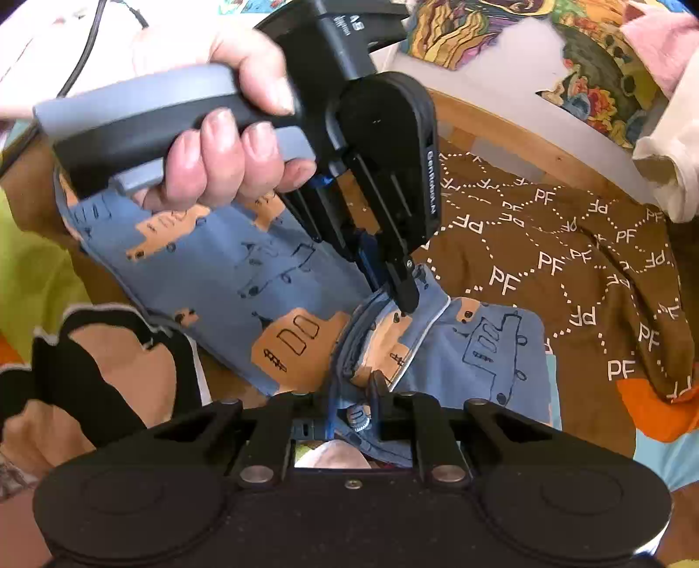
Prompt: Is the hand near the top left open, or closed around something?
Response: The hand is closed around a grey and black handle.

Prompt: What is the distance between the camera and the surface at x=261, y=556? A rough figure will do.
Response: 4 cm

Prompt: I'm wondering how far the spot near x=227, y=266 is from the surface at x=98, y=308. A rough figure will do.
Response: 10 cm

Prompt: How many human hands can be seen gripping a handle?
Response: One hand

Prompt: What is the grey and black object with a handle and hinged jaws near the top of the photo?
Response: A hand-held gripper

